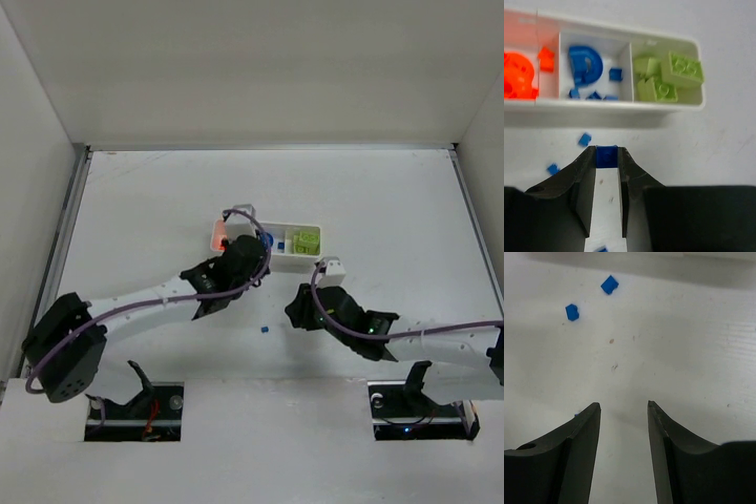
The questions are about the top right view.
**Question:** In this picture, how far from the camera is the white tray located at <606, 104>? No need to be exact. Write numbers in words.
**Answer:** Two hundred thirteen millimetres

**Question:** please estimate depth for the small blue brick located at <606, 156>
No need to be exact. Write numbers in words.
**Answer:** One hundred forty-eight millimetres

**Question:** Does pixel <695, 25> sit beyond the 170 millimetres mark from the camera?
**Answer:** Yes

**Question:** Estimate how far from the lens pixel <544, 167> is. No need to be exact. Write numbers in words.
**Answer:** Two hundred thirty-nine millimetres

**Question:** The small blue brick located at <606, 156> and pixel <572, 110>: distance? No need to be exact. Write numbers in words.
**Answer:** One hundred twenty-two millimetres

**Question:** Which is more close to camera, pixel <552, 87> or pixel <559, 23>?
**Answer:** Pixel <559, 23>

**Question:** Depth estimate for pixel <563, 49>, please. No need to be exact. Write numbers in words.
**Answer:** Two hundred fifty-five millimetres

